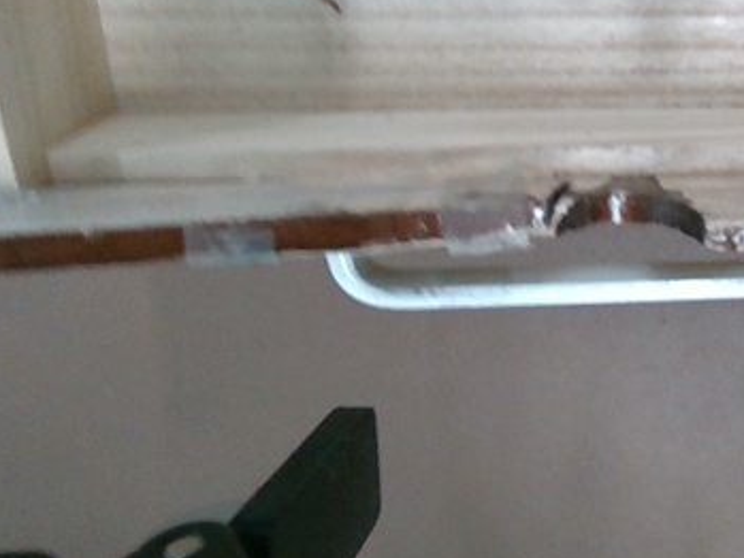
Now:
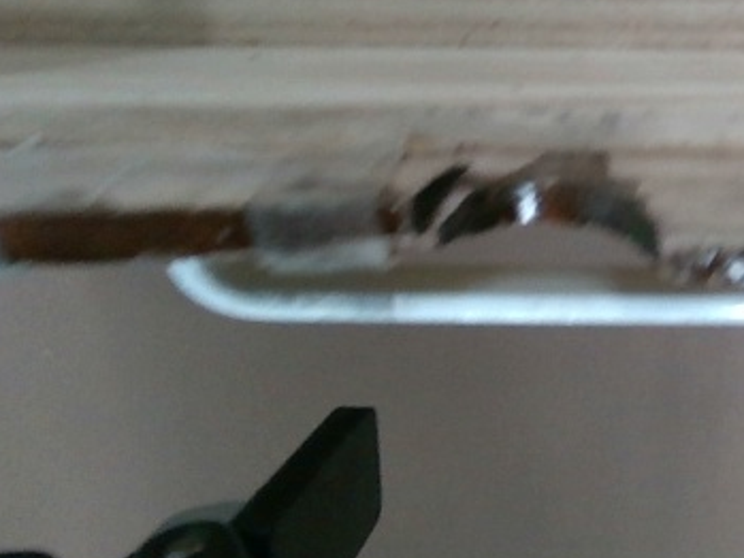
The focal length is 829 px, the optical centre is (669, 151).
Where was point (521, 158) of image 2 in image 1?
[599, 180]
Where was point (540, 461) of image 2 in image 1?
[544, 470]
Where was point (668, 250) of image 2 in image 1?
[710, 228]
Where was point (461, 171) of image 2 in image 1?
[567, 187]
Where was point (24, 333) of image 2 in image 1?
[86, 374]
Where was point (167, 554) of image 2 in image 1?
on the gripper
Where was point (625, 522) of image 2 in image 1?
[617, 523]
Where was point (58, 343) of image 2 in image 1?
[117, 383]
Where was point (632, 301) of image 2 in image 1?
[665, 285]
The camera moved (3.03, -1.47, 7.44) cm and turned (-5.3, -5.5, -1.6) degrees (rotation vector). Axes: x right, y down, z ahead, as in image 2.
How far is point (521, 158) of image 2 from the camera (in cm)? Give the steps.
Match in image 1: (599, 180)
Lens distortion: small
Without the rotation = (599, 180) rotated by (5.3, 5.5, 1.6) degrees = (679, 102)
Shift in x = 679 − 521 = 158 px
Pixels from centre = 679 − 669 = 10 px
Depth = (focal length × move right − pixels from centre × move ahead) / shift = (829 × 3.03 − 10 × 7.44) / 158 = (2511.87 − 74.4) / 158 = 2437.47 / 158 = 15.4 cm
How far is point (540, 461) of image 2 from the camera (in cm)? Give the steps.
Match in image 1: (544, 470)
Lens distortion: small
Without the rotation = (544, 470) rotated by (5.3, 5.5, 1.6) degrees = (620, 380)
Shift in y = 380 − 461 = -81 px
Pixels from centre = 380 − 151 = 229 px
Depth = (focal length × move down − pixels from centre × move ahead) / shift = (829 × (-1.47) − 229 × 7.44) / (-81) = (-1218.63 − 1703.76) / (-81) = -2922.39 / (-81) = 36.1 cm
